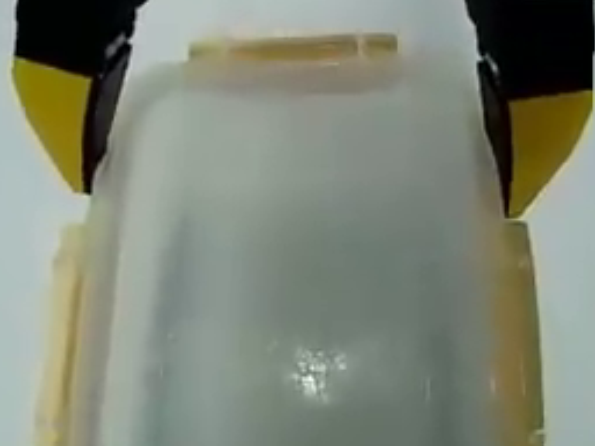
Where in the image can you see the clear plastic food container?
[287, 370]

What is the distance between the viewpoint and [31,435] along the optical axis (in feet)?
0.556

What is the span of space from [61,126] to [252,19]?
16.7 cm

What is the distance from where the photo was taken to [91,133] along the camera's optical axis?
0.360ft

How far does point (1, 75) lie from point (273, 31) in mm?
170

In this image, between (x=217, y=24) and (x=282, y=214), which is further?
(x=217, y=24)

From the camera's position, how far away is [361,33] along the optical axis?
236mm

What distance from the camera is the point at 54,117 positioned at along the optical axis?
0.104m

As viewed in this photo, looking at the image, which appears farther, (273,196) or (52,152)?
(273,196)

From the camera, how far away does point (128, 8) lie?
9.4 centimetres

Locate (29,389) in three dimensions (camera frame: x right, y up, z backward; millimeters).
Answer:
(-114, -68, -177)

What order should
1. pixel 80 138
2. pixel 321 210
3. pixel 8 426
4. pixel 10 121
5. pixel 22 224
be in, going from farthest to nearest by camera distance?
pixel 10 121
pixel 22 224
pixel 8 426
pixel 321 210
pixel 80 138

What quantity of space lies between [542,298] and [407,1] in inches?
6.69

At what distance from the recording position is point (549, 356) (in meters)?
0.166

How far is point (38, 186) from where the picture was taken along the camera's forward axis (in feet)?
0.712

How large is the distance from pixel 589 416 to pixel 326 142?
0.143 meters

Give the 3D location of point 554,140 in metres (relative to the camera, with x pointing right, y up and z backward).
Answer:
(0.059, 0.020, -0.103)

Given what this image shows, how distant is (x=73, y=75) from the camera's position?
0.097 m
